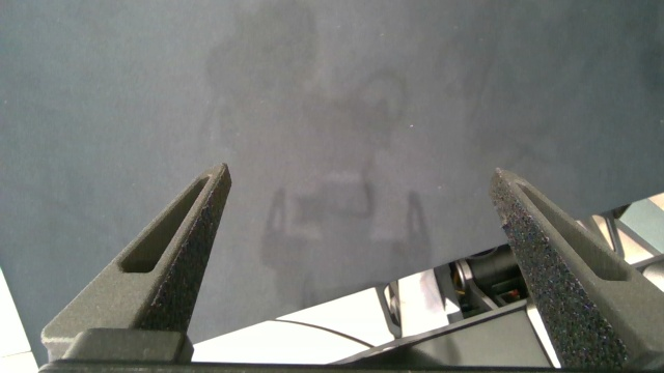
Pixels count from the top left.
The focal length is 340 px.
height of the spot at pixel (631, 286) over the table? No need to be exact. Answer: 8in
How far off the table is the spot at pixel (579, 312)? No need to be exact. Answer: 8in
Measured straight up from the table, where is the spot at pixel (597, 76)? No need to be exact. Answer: 0in
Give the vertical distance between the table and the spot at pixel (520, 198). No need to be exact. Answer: 7in
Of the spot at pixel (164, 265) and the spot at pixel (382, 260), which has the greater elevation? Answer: the spot at pixel (164, 265)
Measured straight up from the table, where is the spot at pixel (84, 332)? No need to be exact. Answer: 8in
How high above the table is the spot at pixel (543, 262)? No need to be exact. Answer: 7in
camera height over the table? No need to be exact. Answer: 11in
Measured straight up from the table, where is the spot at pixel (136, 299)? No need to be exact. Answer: 8in
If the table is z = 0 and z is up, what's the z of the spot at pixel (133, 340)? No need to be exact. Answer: 8in
